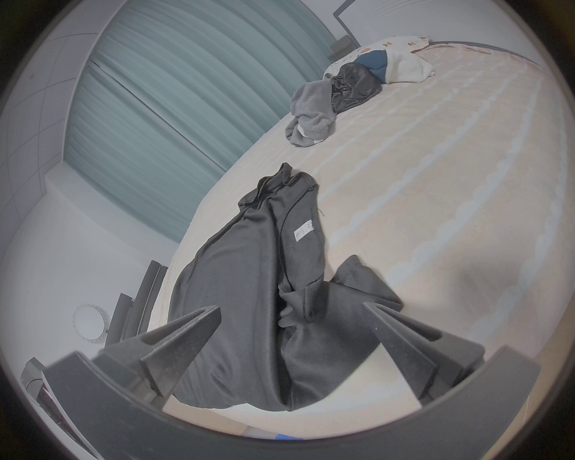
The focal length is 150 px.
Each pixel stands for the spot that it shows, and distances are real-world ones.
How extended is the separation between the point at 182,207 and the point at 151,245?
87.2 cm

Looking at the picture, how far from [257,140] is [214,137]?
434 millimetres

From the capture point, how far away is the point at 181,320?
0.202 feet

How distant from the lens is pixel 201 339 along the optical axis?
0.219 feet

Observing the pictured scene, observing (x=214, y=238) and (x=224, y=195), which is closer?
(x=214, y=238)

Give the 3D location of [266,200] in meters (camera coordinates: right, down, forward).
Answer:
(-0.044, -0.065, 0.330)

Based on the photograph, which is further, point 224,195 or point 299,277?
point 224,195

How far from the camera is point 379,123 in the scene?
228mm

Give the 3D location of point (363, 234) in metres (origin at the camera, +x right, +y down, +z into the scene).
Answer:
(0.081, 0.004, 0.154)

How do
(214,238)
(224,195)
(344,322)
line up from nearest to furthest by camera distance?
(344,322) < (214,238) < (224,195)

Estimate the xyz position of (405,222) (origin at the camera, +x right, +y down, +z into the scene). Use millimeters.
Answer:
(115, -7, 127)

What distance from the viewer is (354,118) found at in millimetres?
299

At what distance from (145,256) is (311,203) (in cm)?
262.0

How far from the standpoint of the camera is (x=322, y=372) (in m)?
0.101

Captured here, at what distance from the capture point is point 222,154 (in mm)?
1436

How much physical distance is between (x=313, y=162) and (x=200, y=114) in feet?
5.008

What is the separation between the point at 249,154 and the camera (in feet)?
3.110

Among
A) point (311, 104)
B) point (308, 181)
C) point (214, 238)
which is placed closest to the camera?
point (308, 181)

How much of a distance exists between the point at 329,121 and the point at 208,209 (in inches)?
29.98

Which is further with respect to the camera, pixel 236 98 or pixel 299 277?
pixel 236 98

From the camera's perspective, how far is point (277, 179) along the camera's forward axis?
31.3cm

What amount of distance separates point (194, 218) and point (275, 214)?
115.0cm

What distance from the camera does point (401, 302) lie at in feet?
0.323
